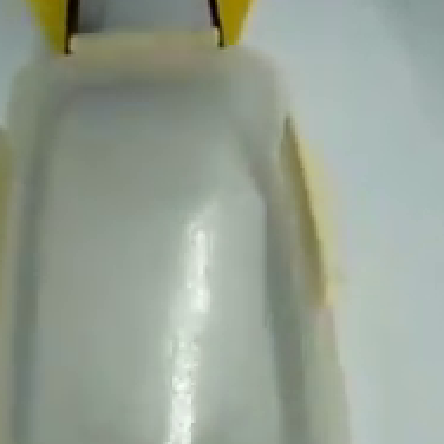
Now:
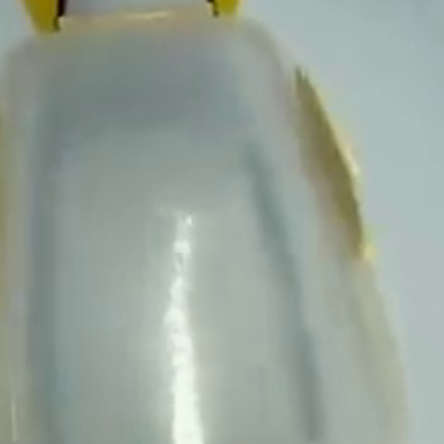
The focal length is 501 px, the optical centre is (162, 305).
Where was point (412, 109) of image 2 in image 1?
out of view
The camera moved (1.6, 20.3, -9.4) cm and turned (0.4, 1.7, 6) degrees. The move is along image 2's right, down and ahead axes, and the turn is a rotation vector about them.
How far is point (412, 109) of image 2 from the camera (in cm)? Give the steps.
In image 1: out of view, so can't triangulate
Depth by eye: about 24.8 cm
